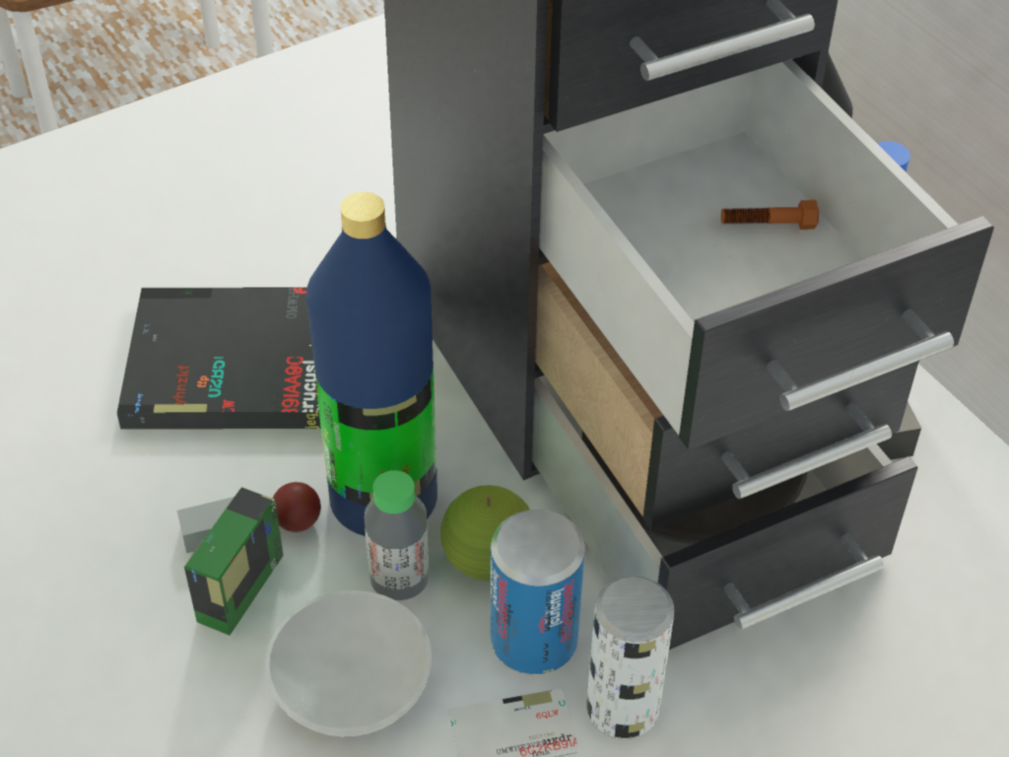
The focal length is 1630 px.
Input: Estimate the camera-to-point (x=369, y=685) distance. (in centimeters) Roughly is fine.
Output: 120 centimetres
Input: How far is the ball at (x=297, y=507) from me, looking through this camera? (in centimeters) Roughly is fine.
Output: 127 centimetres
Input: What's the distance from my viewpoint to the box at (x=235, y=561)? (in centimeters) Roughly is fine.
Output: 120 centimetres
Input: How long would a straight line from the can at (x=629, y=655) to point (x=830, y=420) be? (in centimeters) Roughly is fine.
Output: 22 centimetres
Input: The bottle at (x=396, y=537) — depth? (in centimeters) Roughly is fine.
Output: 120 centimetres
